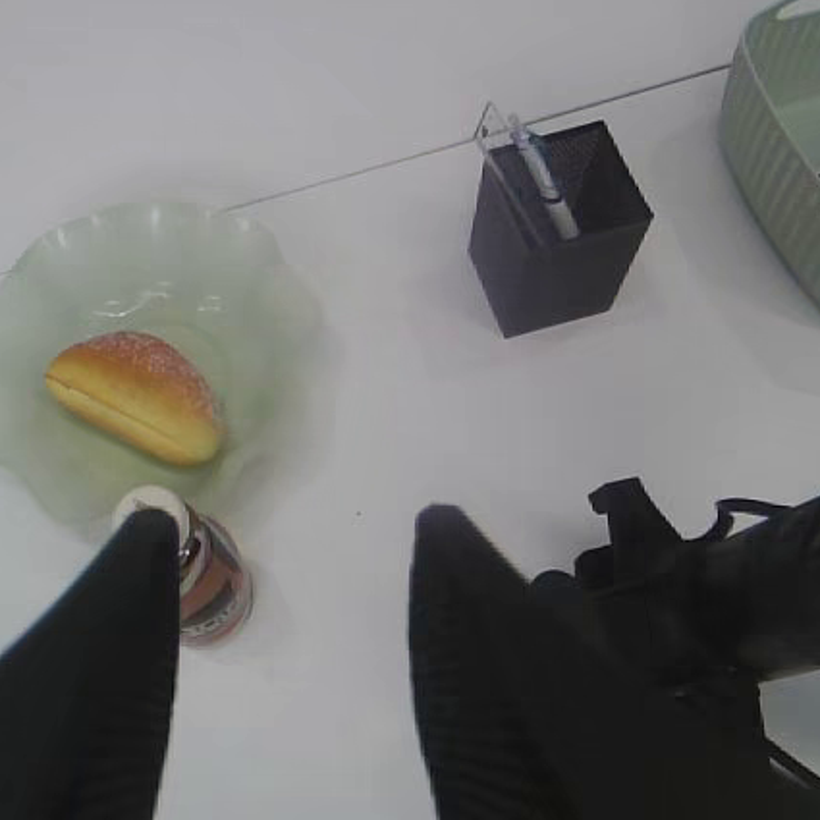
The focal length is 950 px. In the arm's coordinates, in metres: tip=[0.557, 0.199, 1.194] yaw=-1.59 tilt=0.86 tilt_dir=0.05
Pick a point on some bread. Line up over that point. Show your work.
Bread: at (126, 381)
Where the gripper would land: (346, 771)
Gap right in the image ≈ -0.121 m
Gap up in the image ≈ 0.201 m
Image right, in the arm's axes = (cos(yaw), sin(yaw)) = (cos(-1.59), sin(-1.59)) = (-0.019, -1.000)
Image up, in the arm's axes = (-sin(yaw), cos(yaw)) = (1.000, -0.019)
Move = gap right · image right + gap up · image up = -0.121 · (-0.019, -1.000) + 0.201 · (1.000, -0.019) = (0.203, 0.117) m
Goal = tip + move = (0.557, 0.199) + (0.203, 0.117) = (0.760, 0.316) m
Distance to move = √(0.203² + 0.117²) = 0.234 m
Lined up already (within 0.02 m)? 0.234 ≥ 0.02, so no
